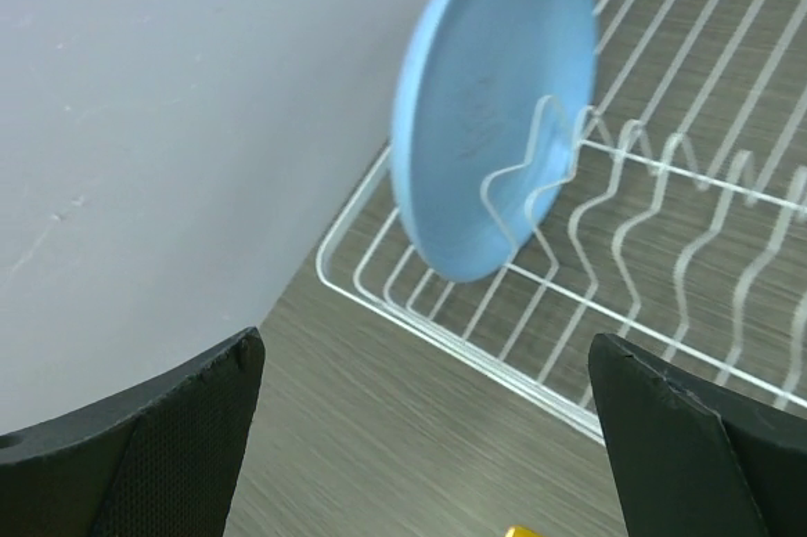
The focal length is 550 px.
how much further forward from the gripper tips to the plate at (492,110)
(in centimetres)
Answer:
20.8 cm.
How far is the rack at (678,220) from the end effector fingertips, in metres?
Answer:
0.279 m.
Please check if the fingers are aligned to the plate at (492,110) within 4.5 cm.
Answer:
No.
